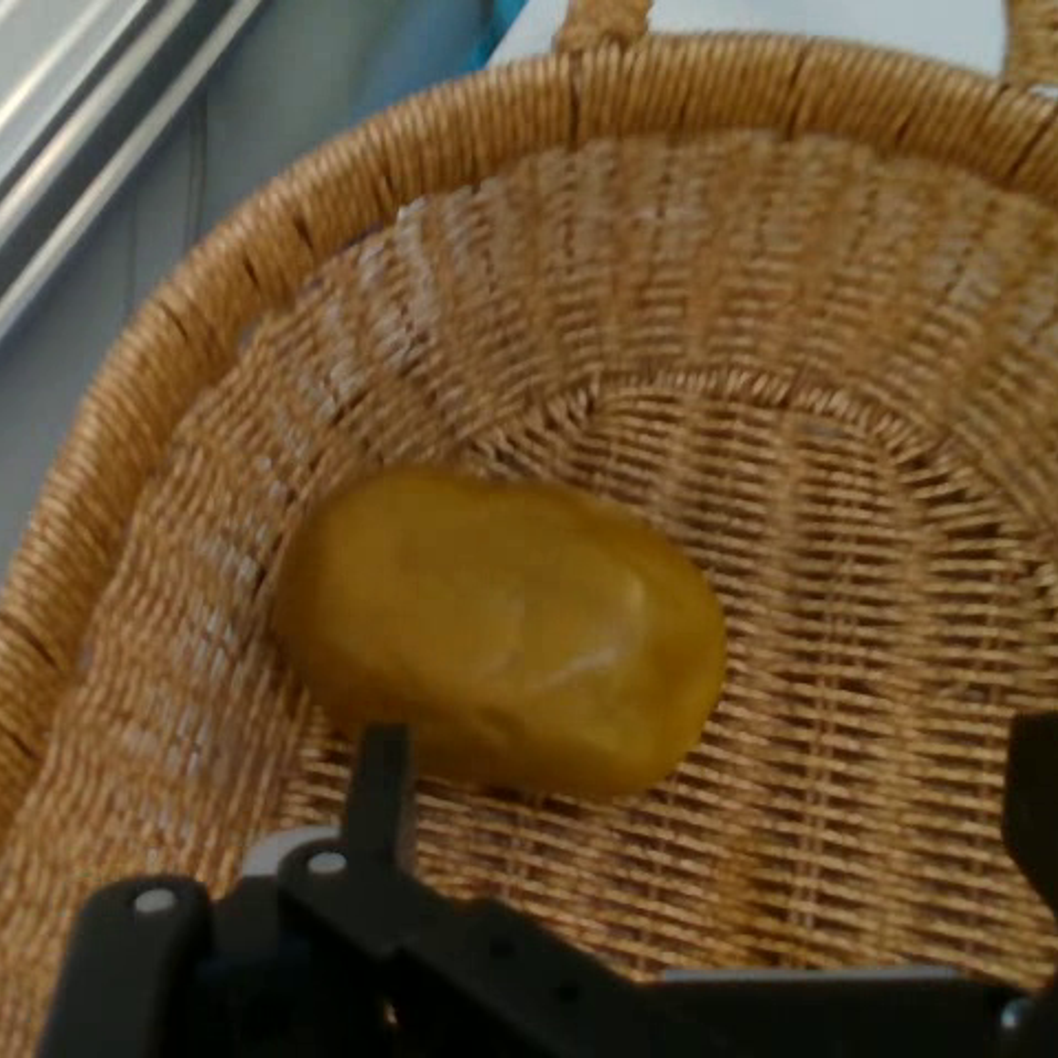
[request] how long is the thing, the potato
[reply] Around 9.1 cm.
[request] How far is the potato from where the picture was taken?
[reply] Around 25.3 cm.
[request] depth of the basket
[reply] Around 32.2 cm.
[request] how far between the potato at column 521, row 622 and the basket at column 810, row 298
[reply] Around 12.4 cm.
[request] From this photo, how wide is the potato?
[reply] Around 6.0 cm.
